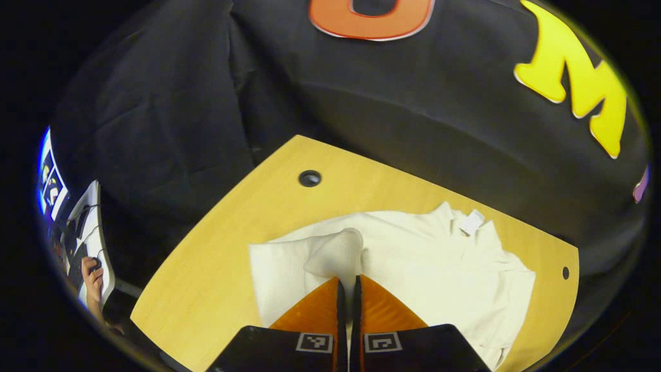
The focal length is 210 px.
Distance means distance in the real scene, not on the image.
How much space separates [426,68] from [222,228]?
515 millimetres

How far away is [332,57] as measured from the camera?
0.352 m

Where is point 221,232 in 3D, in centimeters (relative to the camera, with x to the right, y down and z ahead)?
(-22.2, 10.1, 36.3)

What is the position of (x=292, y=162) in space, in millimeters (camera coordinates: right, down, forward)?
(-98, -67, 519)

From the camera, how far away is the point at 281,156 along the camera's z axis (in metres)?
0.541

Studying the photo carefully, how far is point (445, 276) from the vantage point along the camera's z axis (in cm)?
27.6

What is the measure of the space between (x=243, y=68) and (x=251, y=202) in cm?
46.4

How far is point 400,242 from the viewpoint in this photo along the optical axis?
32.8 centimetres

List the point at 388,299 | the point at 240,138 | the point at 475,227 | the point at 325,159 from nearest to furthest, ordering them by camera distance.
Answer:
the point at 388,299
the point at 475,227
the point at 325,159
the point at 240,138

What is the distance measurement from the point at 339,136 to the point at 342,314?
1.543 feet

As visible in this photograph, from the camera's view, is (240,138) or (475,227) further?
(240,138)

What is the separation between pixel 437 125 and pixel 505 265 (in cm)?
35.0

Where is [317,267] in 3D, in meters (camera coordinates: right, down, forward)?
(-0.013, 0.081, 0.167)

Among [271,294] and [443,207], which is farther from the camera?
[443,207]

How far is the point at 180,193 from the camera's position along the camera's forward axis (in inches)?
29.16

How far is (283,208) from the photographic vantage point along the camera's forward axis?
41.1cm

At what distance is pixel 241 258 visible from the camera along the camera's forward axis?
32.5 cm

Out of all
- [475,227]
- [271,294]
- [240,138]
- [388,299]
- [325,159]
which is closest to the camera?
[388,299]

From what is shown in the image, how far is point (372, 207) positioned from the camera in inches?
16.11

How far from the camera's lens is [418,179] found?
1.512ft

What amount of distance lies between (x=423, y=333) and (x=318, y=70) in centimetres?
49.5

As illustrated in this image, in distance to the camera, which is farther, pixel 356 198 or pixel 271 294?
pixel 356 198

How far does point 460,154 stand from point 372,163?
222mm
